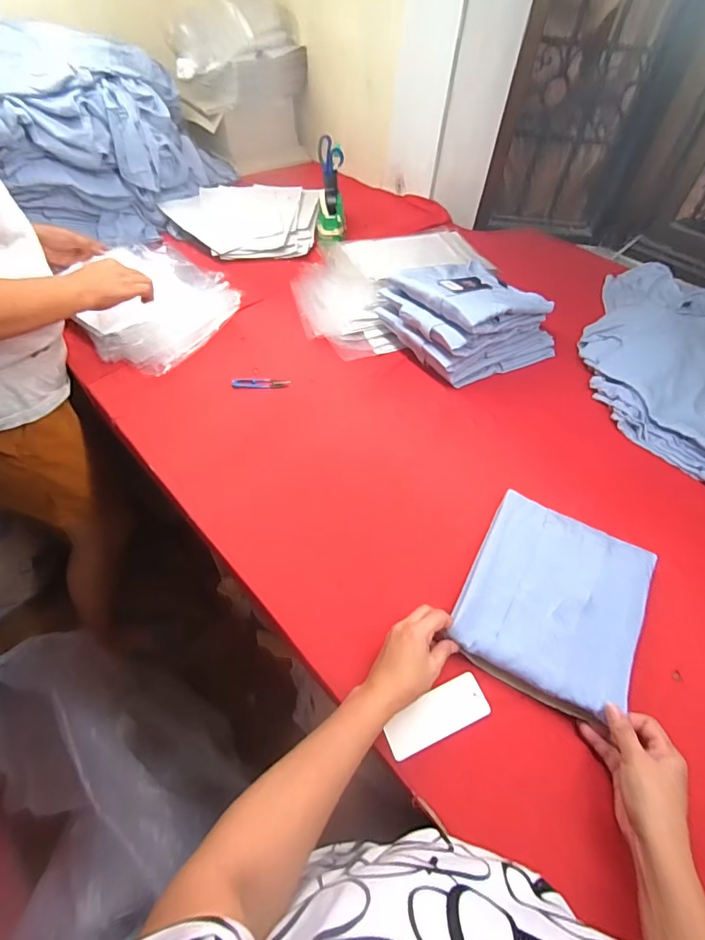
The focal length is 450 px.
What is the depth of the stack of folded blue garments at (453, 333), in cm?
85.9
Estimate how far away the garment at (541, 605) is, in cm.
55.6
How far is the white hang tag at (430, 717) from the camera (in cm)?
50.3
